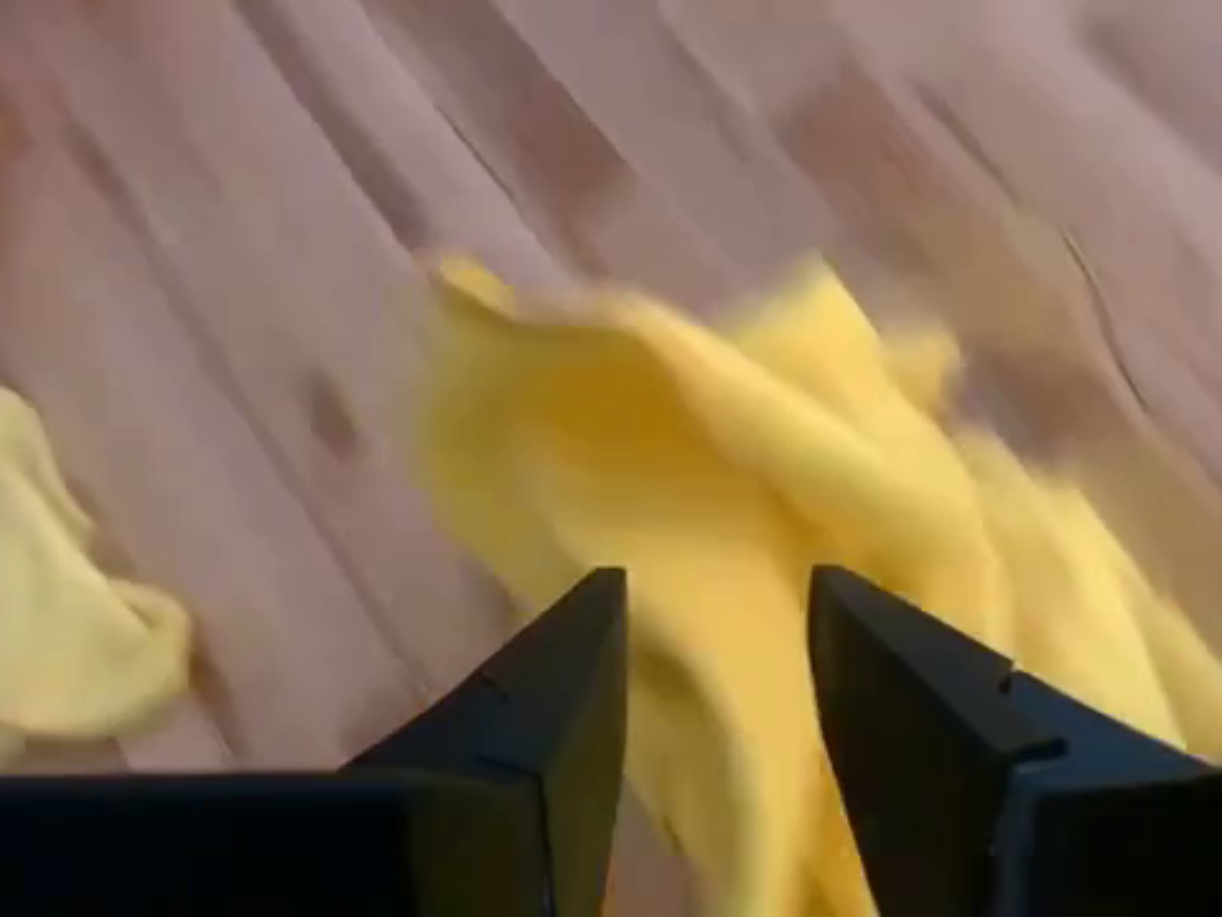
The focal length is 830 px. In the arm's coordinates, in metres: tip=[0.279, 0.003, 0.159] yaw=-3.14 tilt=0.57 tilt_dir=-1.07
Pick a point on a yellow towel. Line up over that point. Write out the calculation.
Yellow towel: at (29, 648)
Going straight down, the gripper lands at: (837, 583)
Offset right in the picture ≈ -0.311 m
Offset up in the picture ≈ -0.028 m
Picture right, in the arm's axes = (cos(yaw), sin(yaw)) = (cos(-3.14), sin(-3.14)) = (-1.000, -0.002)
Picture up, in the arm's axes = (-sin(yaw), cos(yaw)) = (0.002, -1.000)
Move = offset right × picture right + offset up × picture up = -0.311 × (-1.000, -0.002) + (-0.028) × (0.002, -1.000) = (0.311, 0.029) m
Goal = tip + move = (0.279, 0.003) + (0.311, 0.029) = (0.590, 0.032) m
Distance to move = √(0.311² + 0.029²) = 0.312 m
Already lined up (within 0.02 m)? 0.312 ≥ 0.02, so no
